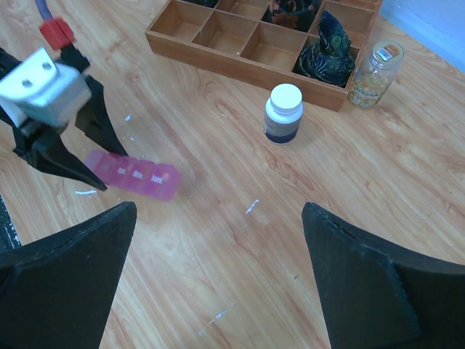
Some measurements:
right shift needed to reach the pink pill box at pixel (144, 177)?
no

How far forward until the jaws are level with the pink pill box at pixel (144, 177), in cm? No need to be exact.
Something like 12 centimeters.

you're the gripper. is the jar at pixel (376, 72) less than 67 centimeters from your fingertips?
yes

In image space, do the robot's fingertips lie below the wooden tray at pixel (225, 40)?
Yes.

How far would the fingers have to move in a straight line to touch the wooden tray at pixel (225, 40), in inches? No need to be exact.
My estimate: 18 inches.

